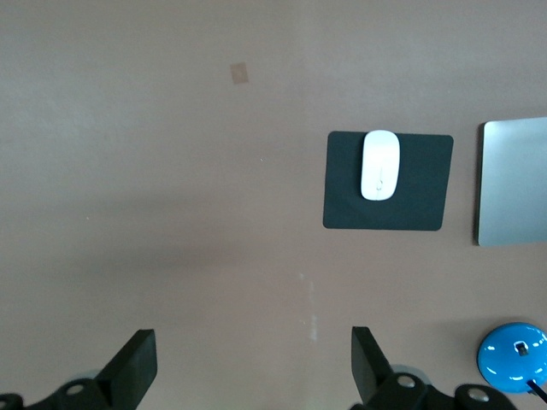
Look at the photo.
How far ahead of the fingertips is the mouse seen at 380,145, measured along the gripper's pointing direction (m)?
0.373 m
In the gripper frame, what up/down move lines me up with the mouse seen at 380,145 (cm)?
13.0 cm up
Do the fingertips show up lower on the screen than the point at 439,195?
yes
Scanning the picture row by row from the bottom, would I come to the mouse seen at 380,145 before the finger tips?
no
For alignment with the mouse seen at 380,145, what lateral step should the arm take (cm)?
17.5 cm right
